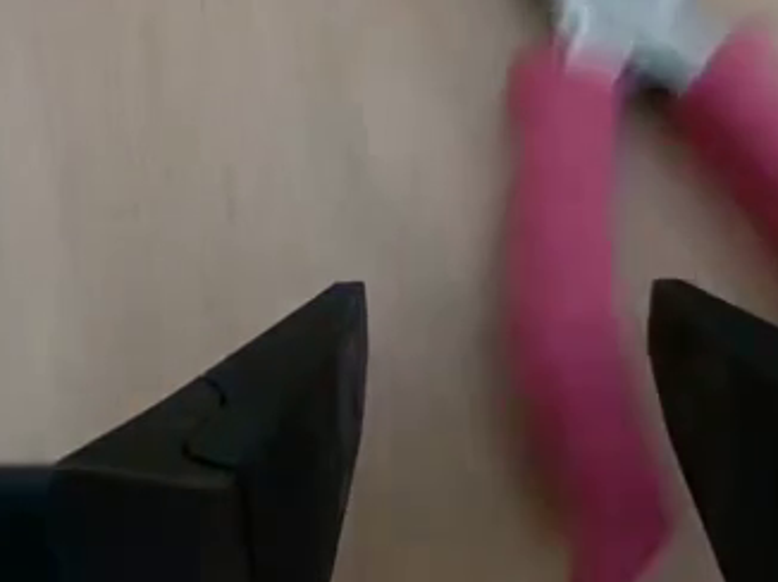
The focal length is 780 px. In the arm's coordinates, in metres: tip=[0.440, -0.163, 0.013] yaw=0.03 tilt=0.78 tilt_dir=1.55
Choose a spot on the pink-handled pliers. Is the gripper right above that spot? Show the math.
Pink-handled pliers: at (566, 199)
Going straight down, the gripper lands at: (504, 319)
Gap right in the picture ≈ 0.009 m
Gap up in the picture ≈ 0.017 m
Picture right, in the arm's axes = (cos(yaw), sin(yaw)) = (cos(0.03), sin(0.03)) = (1.000, 0.030)
Picture up, in the arm's axes = (-sin(yaw), cos(yaw)) = (-0.030, 1.000)
Move = gap right * picture right + gap up * picture up = 0.009 * (1.000, 0.030) + 0.017 * (-0.030, 1.000) = (0.008, 0.017) m
Goal = tip + move = (0.440, -0.163) + (0.008, 0.017) = (0.448, -0.146) m
Distance to move = sqrt(0.008^2 + 0.017^2) = 0.019 m
Lined up (within 0.02 m)? 0.019 < 0.02, so yes
